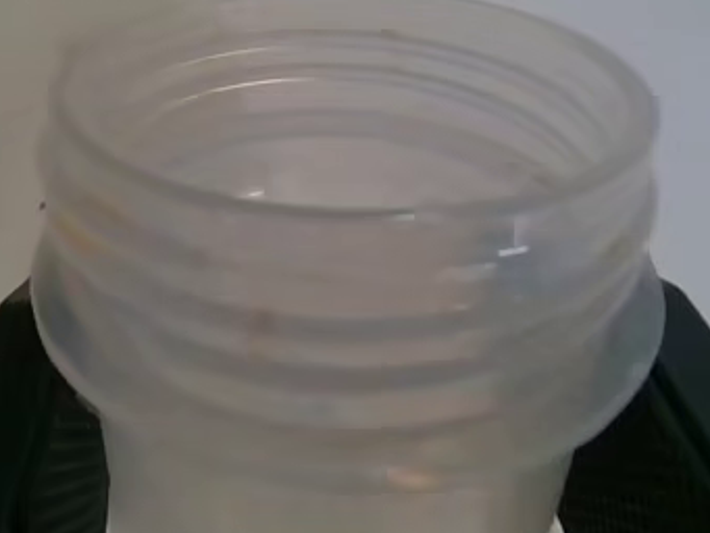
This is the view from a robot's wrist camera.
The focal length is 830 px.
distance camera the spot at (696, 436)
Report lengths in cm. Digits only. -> 7.0
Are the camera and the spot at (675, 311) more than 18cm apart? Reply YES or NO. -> NO
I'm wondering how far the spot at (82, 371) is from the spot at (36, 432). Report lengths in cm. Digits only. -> 0.8
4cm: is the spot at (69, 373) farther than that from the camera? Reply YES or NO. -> YES
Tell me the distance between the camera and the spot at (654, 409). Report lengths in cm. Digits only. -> 7.2
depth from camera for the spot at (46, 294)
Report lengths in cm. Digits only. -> 7.1
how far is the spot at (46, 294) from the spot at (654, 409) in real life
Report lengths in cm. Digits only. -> 5.3
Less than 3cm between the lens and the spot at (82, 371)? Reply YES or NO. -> NO
